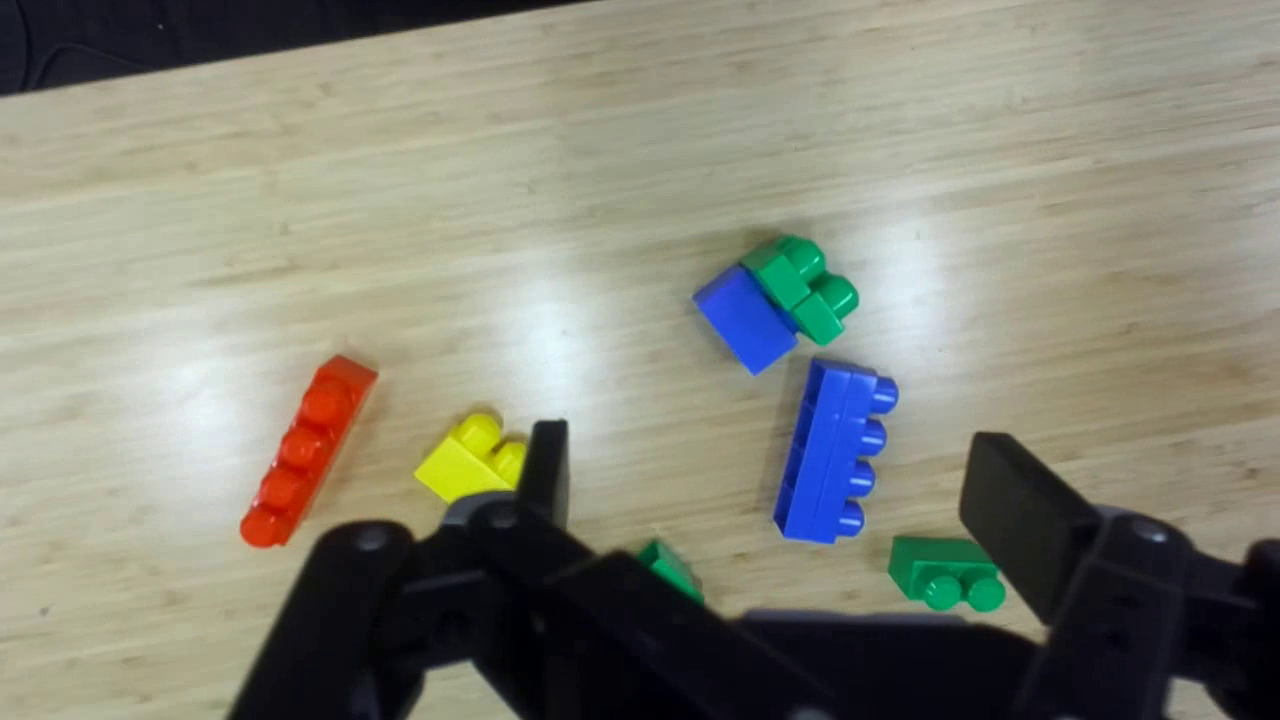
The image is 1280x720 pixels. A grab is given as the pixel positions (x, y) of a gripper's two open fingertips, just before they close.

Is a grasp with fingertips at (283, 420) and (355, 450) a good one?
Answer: Yes

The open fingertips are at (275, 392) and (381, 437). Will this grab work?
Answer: Yes

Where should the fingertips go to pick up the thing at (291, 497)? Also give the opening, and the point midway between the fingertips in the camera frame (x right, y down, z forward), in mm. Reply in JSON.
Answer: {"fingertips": [[275, 435], [348, 466]], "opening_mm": 50, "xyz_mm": [-213, 57, 479]}

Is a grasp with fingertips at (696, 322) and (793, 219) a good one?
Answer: Yes

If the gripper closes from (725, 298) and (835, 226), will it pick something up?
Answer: Yes

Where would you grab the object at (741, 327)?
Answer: [[748, 240], [807, 353]]

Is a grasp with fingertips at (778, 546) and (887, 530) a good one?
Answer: No

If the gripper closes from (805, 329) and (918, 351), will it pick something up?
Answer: No

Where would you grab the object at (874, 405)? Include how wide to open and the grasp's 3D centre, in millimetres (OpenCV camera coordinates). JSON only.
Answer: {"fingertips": [[773, 433], [882, 463]], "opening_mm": 86, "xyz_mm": [137, 62, 532]}

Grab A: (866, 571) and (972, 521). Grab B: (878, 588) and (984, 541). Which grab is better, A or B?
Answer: B

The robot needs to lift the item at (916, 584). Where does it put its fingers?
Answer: [[887, 587], [985, 557]]

